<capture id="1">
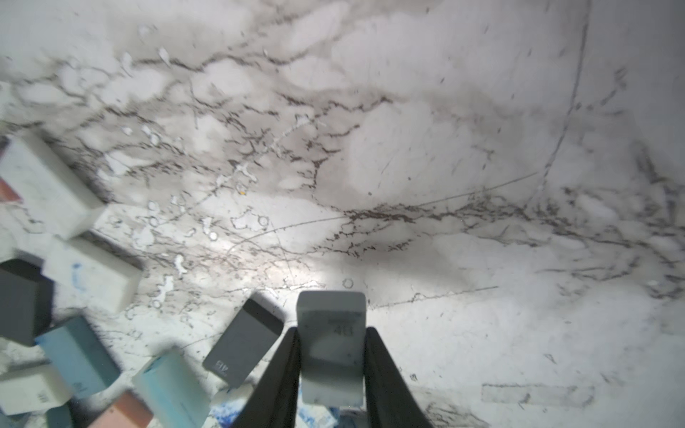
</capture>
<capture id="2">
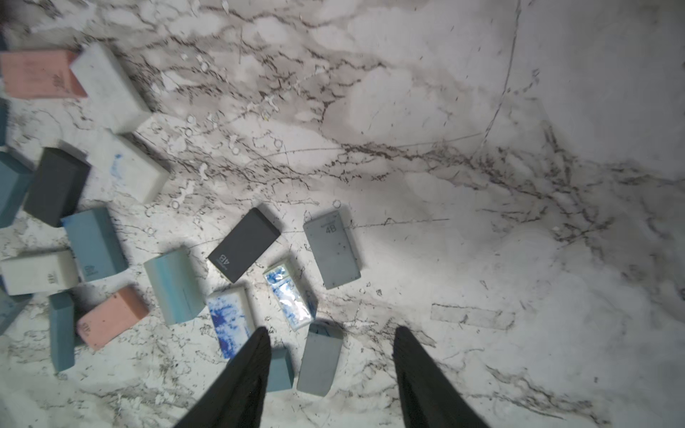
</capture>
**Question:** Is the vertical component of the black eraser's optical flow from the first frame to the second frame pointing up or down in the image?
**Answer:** Up.

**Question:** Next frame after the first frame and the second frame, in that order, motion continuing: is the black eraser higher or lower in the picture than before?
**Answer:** Higher.

